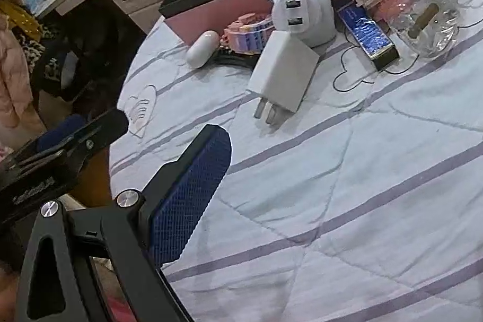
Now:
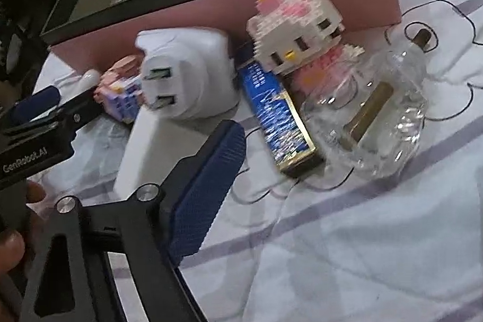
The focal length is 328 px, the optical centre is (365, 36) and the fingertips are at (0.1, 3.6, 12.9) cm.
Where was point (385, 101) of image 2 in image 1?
[434, 14]
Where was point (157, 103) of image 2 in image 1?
[287, 26]
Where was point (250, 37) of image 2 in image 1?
out of view
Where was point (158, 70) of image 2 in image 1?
[291, 2]
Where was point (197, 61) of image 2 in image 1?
[314, 0]
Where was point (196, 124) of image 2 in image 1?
[310, 46]
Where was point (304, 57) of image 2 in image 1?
out of view
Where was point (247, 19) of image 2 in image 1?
out of view
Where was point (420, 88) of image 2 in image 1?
[455, 8]
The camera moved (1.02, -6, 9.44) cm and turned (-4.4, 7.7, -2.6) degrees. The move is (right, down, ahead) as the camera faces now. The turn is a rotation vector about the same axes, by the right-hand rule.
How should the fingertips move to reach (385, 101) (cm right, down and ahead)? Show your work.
In image 1: (434, 14)
Lens distortion: small
Without the rotation = (434, 14) rotated by (4.4, -7.7, 2.6) degrees = (391, -9)
Disparity in y = -9 - 101 = -110 px
Pixels from centre = -9 - 36 = -45 px
Depth = (focal length * move down - pixels from centre * move ahead) / disparity = (328 * (-6) - (-45) * 9.44) / (-110) = (-1968 - (-424.8)) / (-110) = -1543.2 / (-110) = 14.0 cm
Right of the camera = (x - centre x) * depth / focal length = (385 - 365) * 14.0 / 328 = 0.9 cm
Down from the camera = (y - centre y) * depth / focal length = (101 - 36) * 14.0 / 328 = 2.8 cm
From the fingertips = (right, down, depth) - fingertips = (0.9, 2.8, 14.0) - (0.1, 3.6, 12.9) = (0.8, -0.8, 1.1) cm
Would closing now pinch that exact spot? maybe
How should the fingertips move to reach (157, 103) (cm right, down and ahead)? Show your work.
In image 1: (287, 26)
Lens distortion: too large to triangulate
Depth: about 12.4 cm
Right of the camera: about -9.4 cm
Down from the camera: about 3.0 cm
From the fingertips = (right, down, depth) - fingertips = (-9.4, 3.0, 12.4) - (0.1, 3.6, 12.9) = (-9.5, -0.6, -0.5) cm
Would closing now pinch that exact spot? no
